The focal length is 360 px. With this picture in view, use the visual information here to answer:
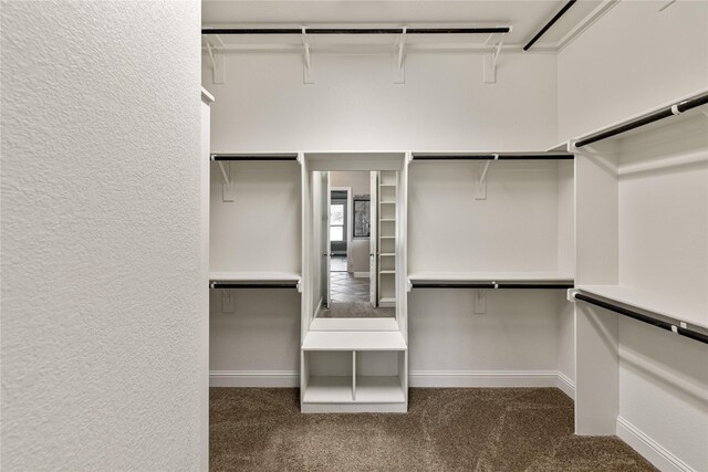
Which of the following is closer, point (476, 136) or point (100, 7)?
point (100, 7)

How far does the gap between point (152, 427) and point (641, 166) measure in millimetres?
2442

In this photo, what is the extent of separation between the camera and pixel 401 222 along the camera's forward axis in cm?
264

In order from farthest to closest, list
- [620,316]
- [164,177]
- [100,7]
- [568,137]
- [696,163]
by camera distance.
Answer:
[568,137]
[620,316]
[696,163]
[164,177]
[100,7]

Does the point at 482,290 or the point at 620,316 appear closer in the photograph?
the point at 620,316

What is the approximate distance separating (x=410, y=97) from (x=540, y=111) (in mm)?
982

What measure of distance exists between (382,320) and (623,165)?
1841 mm

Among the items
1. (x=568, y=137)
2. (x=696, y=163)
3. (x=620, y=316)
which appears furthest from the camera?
(x=568, y=137)

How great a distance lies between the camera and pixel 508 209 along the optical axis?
2742mm

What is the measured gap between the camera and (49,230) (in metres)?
0.44

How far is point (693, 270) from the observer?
166 centimetres

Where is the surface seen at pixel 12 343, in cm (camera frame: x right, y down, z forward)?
(-37, 12, 39)

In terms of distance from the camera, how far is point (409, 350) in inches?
108

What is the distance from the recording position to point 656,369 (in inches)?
73.1

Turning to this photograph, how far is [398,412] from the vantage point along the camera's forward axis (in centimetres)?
237

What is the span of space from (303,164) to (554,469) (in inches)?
88.6

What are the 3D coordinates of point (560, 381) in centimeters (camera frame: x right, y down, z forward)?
(155, 110, 269)

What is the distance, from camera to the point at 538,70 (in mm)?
2703

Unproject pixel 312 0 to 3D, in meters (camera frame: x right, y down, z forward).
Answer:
(-0.25, -1.44, 2.19)

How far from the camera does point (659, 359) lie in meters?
1.83

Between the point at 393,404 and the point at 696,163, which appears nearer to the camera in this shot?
the point at 696,163

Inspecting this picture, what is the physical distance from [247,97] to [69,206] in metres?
2.49

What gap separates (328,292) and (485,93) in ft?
6.40
